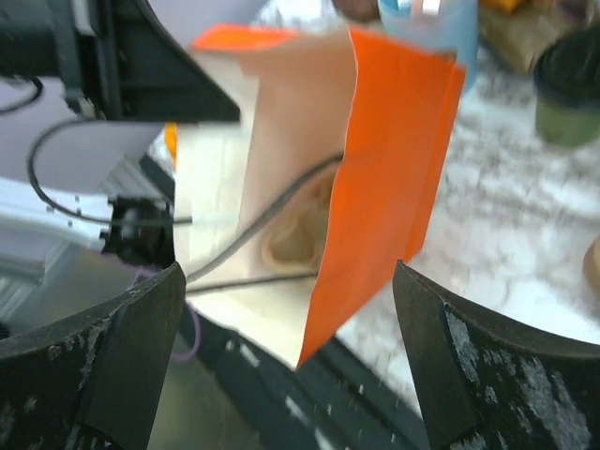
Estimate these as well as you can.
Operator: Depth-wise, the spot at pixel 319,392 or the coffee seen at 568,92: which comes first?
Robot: coffee seen at 568,92
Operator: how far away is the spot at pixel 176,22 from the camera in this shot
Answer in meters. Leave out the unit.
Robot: 0.677
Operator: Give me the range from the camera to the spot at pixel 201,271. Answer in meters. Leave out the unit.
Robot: 0.304
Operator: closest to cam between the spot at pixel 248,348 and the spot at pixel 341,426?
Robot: spot at pixel 341,426
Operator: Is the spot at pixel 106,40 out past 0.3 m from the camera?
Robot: no
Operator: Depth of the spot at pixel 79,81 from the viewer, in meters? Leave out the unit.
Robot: 0.202
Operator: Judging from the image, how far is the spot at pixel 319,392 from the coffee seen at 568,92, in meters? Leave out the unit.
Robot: 0.409
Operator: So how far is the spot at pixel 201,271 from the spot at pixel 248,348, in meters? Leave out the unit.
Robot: 0.232
